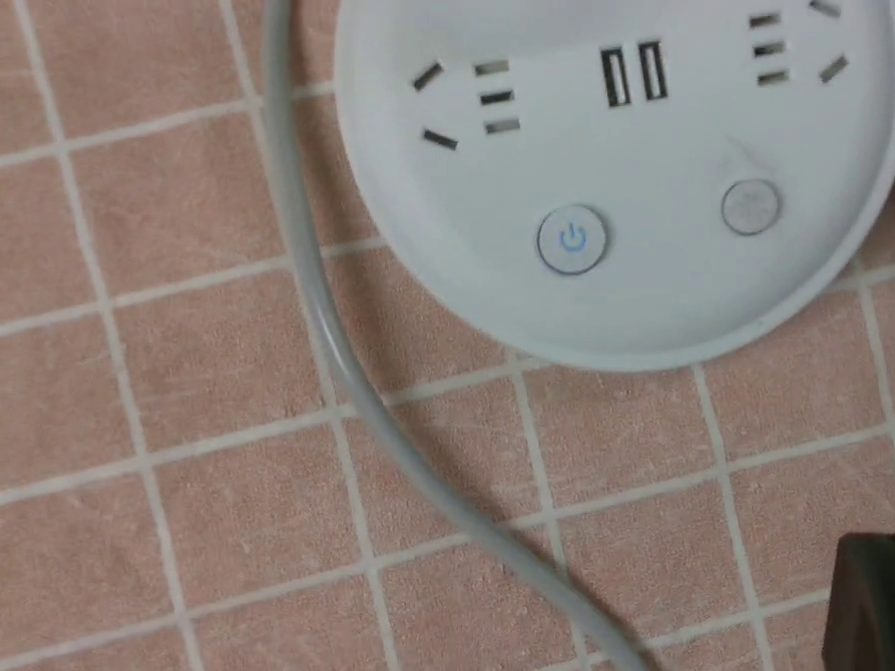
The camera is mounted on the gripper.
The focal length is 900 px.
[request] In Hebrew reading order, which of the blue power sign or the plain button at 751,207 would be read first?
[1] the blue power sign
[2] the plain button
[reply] 2
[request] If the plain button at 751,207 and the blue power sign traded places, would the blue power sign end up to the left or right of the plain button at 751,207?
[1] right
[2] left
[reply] 1
